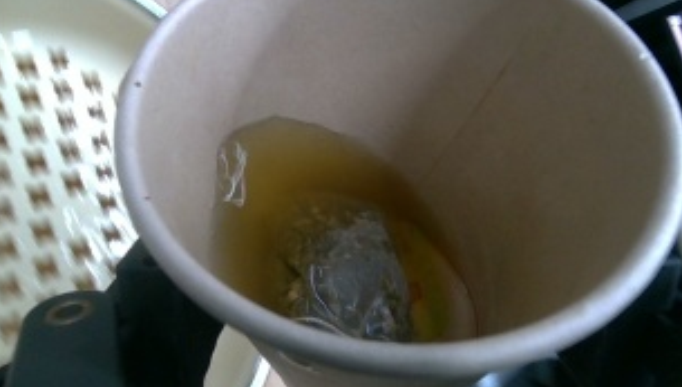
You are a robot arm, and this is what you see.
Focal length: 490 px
Query: how far away is the paper cup seen at column 396, row 164 from the camera in this shot
In centimetres, please. Leave out the unit.
Result: 13.4
Query: Give me the range from the camera to the surface at column 562, row 229. In centimetres, please. Leave out the unit.
Result: 8.6
Query: Does the surface at column 202, row 128 fall at a range of less than 10 cm from the camera? True or false?
Result: true
Query: How far away from the viewer does the surface at column 515, row 379 sit (centimetres)? Leave out the unit.
Result: 190.2
Query: Verify: the surface at column 25, row 195 has smaller depth from the camera than the surface at column 515, row 155. True or false?
Result: false
